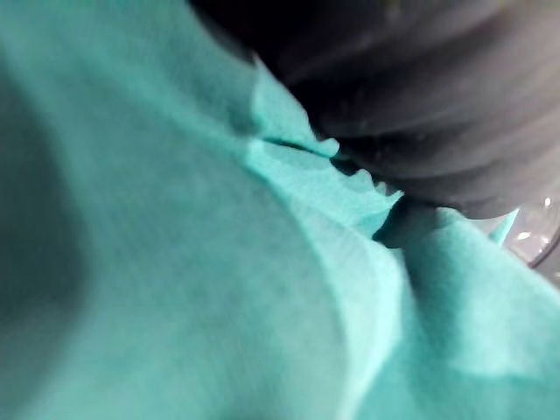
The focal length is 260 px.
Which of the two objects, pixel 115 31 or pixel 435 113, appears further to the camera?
pixel 435 113

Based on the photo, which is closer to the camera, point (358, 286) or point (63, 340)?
point (63, 340)

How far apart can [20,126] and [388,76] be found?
0.063m

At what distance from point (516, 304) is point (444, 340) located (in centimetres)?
2.1

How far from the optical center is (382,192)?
0.088m

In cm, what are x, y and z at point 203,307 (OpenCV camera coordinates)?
(-1.8, 1.9, 5.5)

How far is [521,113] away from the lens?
6.7 cm

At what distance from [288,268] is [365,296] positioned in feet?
0.087

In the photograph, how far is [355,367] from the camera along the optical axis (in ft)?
0.228

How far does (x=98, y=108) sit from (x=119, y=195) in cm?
1.6

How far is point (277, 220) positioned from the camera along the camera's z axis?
2.63 inches

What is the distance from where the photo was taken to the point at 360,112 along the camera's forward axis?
7.1 cm

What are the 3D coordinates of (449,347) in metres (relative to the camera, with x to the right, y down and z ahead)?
(0.042, 0.034, 0.070)

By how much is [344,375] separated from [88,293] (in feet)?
0.196

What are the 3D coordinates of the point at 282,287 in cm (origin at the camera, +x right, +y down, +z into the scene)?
(-0.1, 1.7, 6.3)

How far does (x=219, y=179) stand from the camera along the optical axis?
0.060 m

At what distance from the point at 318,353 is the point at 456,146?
0.070 m

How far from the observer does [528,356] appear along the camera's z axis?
5.7 cm

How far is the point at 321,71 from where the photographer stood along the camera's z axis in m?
0.060

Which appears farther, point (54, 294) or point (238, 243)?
point (238, 243)

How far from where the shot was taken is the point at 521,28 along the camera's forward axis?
0.042m
